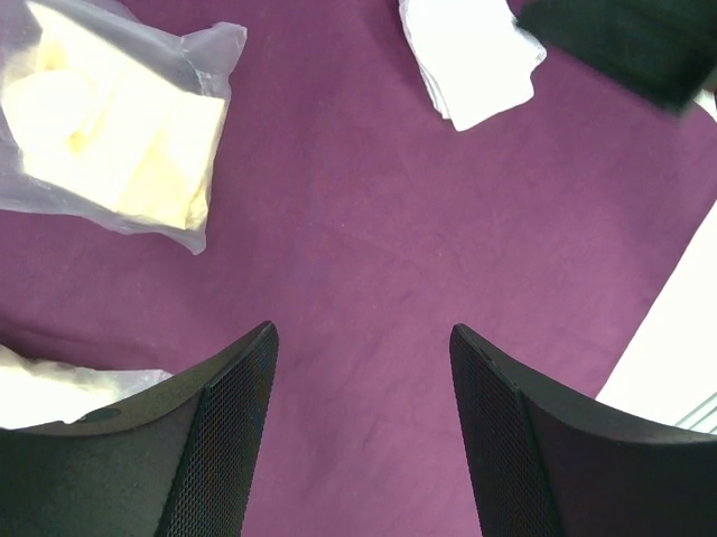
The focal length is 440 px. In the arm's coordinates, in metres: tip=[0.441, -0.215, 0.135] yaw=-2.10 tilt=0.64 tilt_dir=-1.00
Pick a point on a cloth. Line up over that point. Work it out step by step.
Cloth: pixel (476, 60)
Spot straight below the gripper: (301, 249)
Offset right in the picture ≈ 0.096 m
Offset up in the picture ≈ 0.104 m
Picture right, in the arm's axes = (cos(yaw), sin(yaw)) = (cos(-2.10), sin(-2.10)) = (-0.505, -0.863)
Picture up, in the arm's axes = (-sin(yaw), cos(yaw)) = (0.863, -0.505)
Move = offset right × picture right + offset up × picture up = 0.096 × (-0.505, -0.863) + 0.104 × (0.863, -0.505) = (0.041, -0.135) m
New position = tip + move = (0.441, -0.215) + (0.041, -0.135) = (0.482, -0.350) m
Distance to move = √(0.041² + (-0.135)²) = 0.141 m
Lined up already (within 0.02 m)? 0.141 ≥ 0.02, so no
